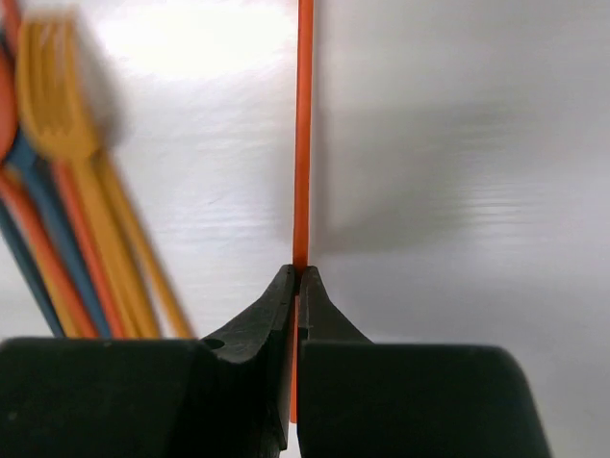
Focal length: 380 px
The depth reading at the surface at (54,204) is 151 mm.
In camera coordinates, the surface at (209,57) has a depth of 125 mm.
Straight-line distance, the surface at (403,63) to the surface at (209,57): 64 mm.
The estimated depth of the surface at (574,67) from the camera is 116 mm.
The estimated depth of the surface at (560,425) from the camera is 192 mm.
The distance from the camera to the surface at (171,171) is 146 mm.
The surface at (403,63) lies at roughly 120 mm from the camera.
